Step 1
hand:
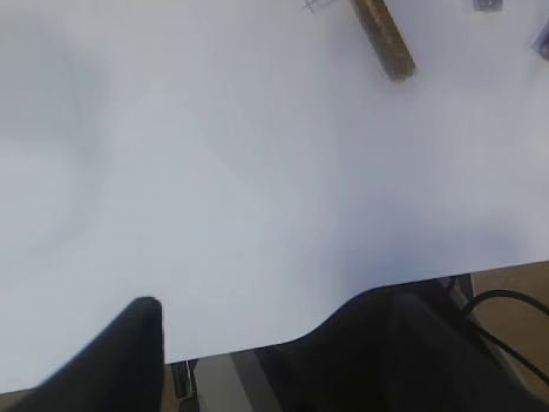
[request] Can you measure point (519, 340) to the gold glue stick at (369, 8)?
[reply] My estimate is 1075 mm.
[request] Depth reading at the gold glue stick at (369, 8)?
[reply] It's about 330 mm away.
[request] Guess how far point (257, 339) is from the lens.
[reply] It's about 348 mm away.
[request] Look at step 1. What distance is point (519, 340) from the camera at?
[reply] Roughly 1224 mm.
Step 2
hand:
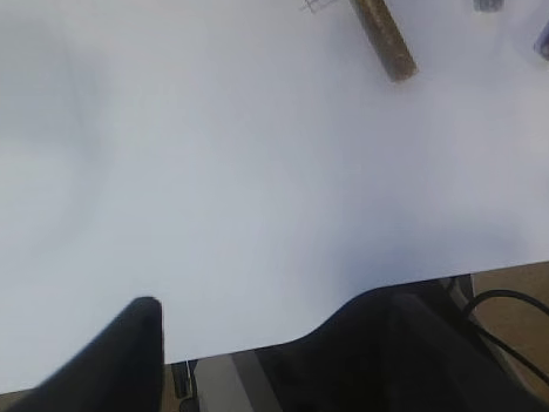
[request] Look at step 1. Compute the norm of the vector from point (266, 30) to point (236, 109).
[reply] I'd say 48 mm.
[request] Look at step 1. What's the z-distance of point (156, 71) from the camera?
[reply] Roughly 318 mm.
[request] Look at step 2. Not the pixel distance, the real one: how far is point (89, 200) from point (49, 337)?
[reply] 79 mm or so.
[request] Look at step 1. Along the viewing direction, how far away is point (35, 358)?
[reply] I'd say 323 mm.
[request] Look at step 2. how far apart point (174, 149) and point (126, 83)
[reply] Best guess: 44 mm.
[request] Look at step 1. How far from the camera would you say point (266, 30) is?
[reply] It's 328 mm away.
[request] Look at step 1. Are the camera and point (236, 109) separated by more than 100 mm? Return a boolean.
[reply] true
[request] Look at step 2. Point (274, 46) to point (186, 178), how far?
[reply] Approximately 91 mm.
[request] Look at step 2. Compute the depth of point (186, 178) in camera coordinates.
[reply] Maybe 328 mm.
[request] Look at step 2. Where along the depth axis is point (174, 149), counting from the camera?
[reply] It's roughly 325 mm from the lens.
